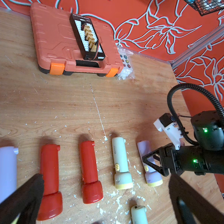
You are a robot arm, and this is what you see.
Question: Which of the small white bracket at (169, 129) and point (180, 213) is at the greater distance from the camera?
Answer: small white bracket at (169, 129)

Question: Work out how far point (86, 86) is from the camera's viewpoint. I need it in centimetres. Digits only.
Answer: 39.6

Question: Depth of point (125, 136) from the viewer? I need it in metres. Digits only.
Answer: 0.417

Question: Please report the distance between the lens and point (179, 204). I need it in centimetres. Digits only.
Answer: 8.6

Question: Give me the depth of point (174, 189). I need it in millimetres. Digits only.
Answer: 90

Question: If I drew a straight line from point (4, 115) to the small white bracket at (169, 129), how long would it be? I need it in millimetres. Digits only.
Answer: 392

